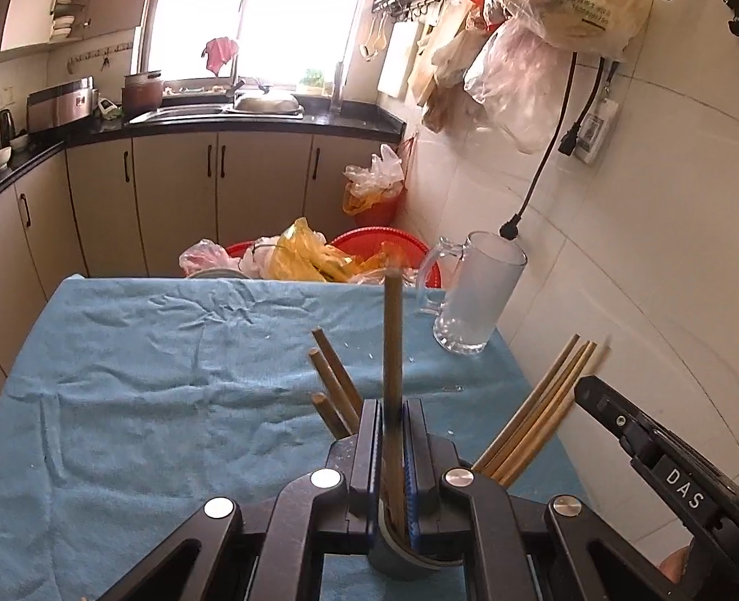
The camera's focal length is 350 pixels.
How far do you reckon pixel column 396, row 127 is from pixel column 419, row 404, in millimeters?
They're about 1404 millimeters apart.
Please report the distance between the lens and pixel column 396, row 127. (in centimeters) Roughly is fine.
Somewhere near 130 centimeters.
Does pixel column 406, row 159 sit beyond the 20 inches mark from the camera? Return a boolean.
true
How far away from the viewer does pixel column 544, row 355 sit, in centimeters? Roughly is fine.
Around 55 centimeters.
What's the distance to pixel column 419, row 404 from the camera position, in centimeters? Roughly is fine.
Close to 11 centimeters.
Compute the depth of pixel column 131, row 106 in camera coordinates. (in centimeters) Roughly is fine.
That's 116 centimeters.
